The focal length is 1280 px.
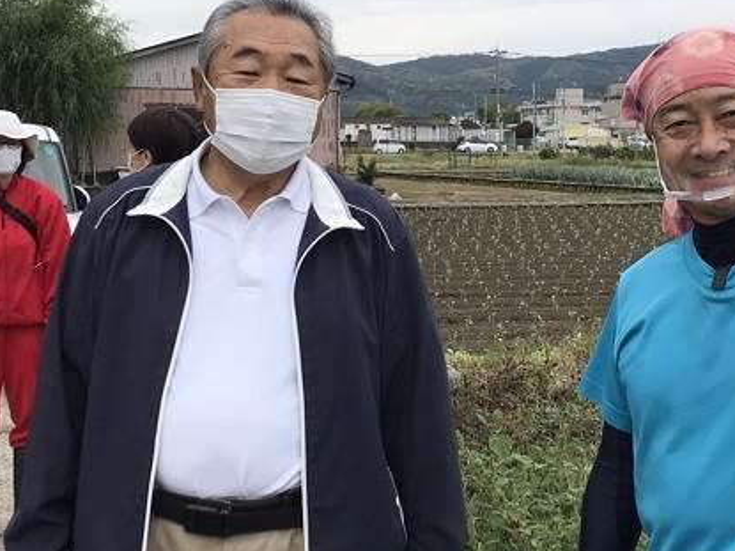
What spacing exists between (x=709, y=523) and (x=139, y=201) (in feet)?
3.79

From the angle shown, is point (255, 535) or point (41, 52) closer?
point (255, 535)

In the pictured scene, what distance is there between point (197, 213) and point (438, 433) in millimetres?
614

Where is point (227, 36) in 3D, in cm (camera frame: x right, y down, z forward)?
(-26, -45, 245)

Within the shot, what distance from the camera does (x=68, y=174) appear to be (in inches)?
424

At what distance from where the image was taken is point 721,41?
82.4 inches

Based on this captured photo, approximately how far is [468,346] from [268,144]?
28.4ft

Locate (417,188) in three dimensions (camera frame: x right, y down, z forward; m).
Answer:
(1.70, -2.97, 43.87)

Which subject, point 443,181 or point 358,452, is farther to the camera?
point 443,181

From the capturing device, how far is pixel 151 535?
231cm

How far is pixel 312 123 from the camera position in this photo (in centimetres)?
249

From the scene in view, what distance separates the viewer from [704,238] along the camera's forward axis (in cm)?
211

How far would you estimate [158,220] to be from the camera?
7.59 ft

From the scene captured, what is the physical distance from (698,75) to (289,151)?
0.78 m

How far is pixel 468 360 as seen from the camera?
329 inches

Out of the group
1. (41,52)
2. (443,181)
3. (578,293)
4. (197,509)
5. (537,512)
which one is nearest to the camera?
(197,509)

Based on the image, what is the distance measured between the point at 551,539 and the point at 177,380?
2.52 m

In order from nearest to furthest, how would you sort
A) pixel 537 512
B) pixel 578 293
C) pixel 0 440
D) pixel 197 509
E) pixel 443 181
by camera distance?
pixel 197 509
pixel 537 512
pixel 0 440
pixel 578 293
pixel 443 181

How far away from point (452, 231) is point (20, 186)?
1625 cm

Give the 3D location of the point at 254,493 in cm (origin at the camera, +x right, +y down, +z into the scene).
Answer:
(-20, 38, 229)

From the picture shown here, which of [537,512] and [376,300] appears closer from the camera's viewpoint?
[376,300]

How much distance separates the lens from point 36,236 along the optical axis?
222 inches

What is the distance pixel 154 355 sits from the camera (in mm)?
2255
